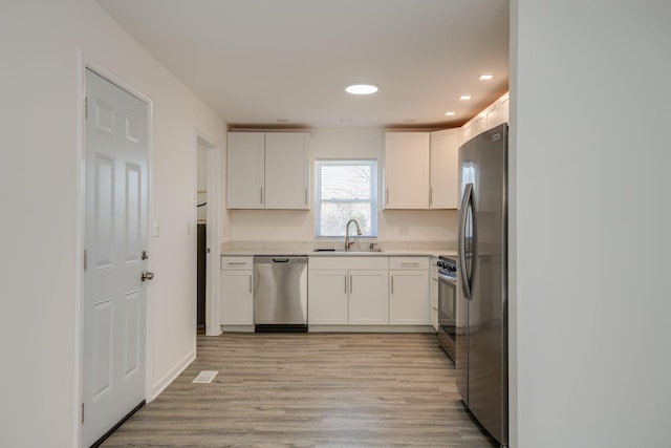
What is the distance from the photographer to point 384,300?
15.3 feet

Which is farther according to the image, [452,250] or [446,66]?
[452,250]

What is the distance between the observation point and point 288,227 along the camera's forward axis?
5.31 m

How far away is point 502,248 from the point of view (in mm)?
2125

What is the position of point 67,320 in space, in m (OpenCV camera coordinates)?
(-1.29, 0.46, 1.94)

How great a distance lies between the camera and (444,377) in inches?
131

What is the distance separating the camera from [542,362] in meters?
1.95

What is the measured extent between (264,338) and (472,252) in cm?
279

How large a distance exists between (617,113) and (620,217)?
499 mm

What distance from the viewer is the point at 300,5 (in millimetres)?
2242

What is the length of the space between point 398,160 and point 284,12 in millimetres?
2861

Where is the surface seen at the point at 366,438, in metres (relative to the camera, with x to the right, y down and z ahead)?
(0.18, 1.25, 2.36)

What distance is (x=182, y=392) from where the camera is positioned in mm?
3008

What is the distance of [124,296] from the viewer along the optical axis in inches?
98.8

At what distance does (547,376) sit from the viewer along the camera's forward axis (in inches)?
76.6

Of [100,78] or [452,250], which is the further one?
[452,250]

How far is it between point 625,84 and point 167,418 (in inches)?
126

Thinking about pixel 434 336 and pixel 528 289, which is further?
pixel 434 336

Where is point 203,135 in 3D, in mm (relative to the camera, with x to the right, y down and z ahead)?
(-1313, -879, 4035)

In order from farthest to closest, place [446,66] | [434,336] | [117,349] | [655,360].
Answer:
1. [434,336]
2. [446,66]
3. [117,349]
4. [655,360]

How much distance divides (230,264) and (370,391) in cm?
233

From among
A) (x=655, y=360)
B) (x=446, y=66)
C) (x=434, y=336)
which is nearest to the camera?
(x=655, y=360)

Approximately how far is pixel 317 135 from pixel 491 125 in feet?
7.52
